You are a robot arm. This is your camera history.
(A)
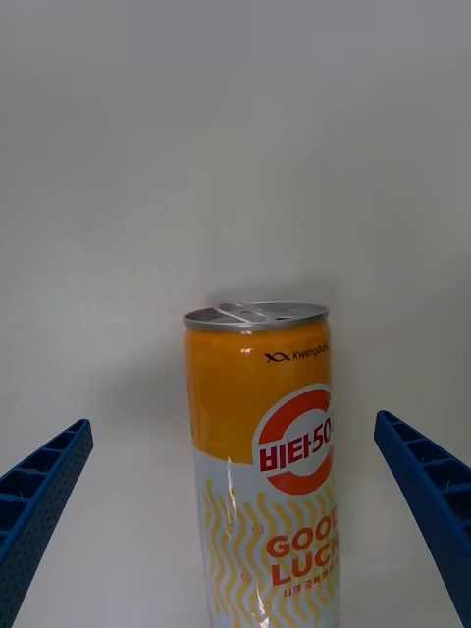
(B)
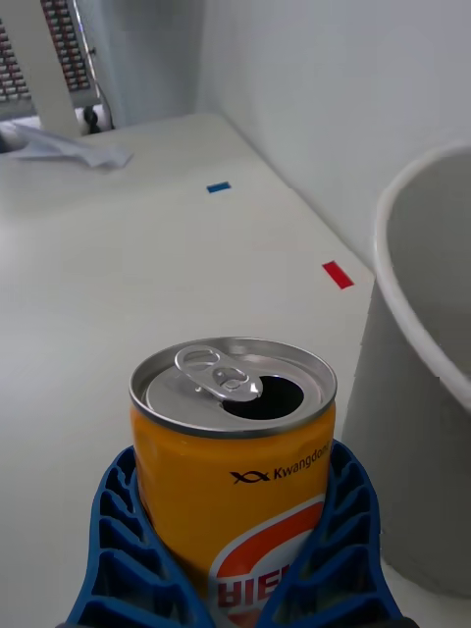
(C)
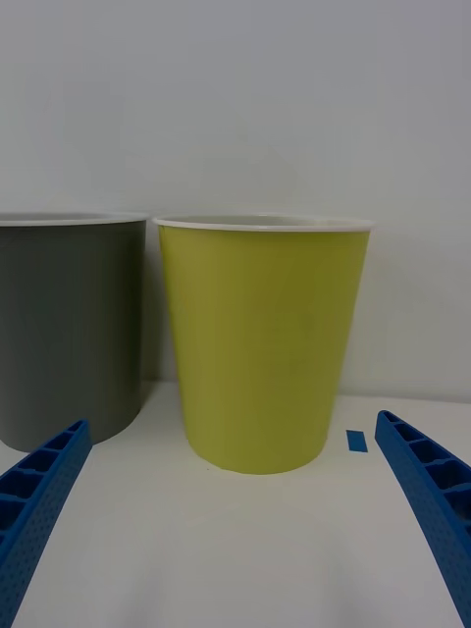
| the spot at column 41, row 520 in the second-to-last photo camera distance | 29.1 cm. |
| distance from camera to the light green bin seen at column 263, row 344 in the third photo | 31.4 cm. |
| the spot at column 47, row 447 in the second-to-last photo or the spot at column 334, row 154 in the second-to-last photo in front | The spot at column 47, row 447 in the second-to-last photo. |
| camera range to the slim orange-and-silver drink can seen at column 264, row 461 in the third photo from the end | 12.1 cm. |
